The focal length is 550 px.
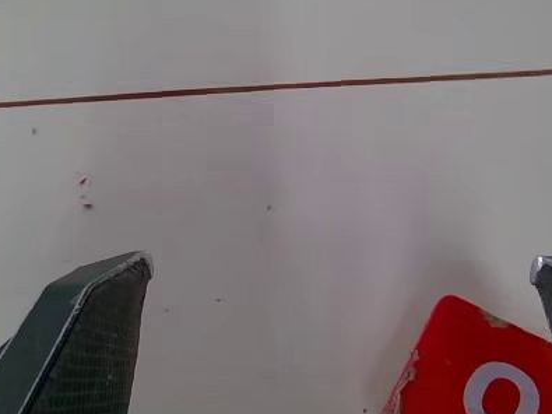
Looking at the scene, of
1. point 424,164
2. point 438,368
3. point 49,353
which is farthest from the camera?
point 424,164

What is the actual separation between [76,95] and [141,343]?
6.8 cm

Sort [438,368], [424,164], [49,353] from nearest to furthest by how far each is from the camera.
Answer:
1. [49,353]
2. [438,368]
3. [424,164]

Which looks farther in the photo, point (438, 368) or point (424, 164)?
point (424, 164)

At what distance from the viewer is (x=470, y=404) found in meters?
0.101

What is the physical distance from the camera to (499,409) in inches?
3.98

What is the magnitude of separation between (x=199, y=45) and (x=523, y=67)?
0.264ft

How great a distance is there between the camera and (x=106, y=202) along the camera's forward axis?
12.7 centimetres

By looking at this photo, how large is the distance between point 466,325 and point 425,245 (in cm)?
2.1

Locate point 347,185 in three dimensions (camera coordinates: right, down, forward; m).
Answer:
(0.016, -0.005, 0.128)

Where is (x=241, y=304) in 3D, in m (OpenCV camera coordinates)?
(-0.007, 0.021, 0.116)

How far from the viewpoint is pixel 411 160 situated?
12.9 centimetres

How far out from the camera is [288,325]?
11.4cm

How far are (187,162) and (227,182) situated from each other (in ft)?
0.036

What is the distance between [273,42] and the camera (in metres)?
0.144

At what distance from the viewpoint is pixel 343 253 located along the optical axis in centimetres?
12.1

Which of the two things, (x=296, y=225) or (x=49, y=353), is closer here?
(x=49, y=353)

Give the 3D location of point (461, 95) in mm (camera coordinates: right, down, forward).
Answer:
(44, -26, 136)

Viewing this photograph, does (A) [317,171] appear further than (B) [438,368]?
Yes

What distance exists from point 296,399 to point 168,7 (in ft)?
0.347

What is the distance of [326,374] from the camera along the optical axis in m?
0.111

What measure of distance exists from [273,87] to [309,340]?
0.063 metres

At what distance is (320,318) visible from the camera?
11.5cm
